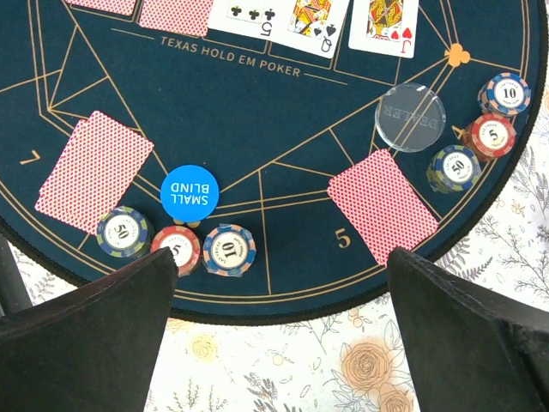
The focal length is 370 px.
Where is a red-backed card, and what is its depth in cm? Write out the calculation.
Location: (371, 192)
Opposite edges: (354, 226), (411, 186)
Apparent span = √((411 − 354)² + (226 − 186)²) = 70 px
Real span ≈ 6.4 cm
Distance from the camera = focal length × real span / apparent span = 370 × 6.4 / 70 = 33.8 cm
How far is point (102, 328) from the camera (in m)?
0.091
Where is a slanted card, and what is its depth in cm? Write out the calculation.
Location: (383, 17)
Opposite edges: (350, 23), (415, 29)
Apparent span = √((415 − 350)² + (29 − 23)²) = 65 px
Real span ≈ 6.3 cm
Distance from the camera = focal length × real span / apparent span = 370 × 6.3 / 65 = 35.9 cm
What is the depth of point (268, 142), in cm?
33.4
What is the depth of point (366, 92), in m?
0.345
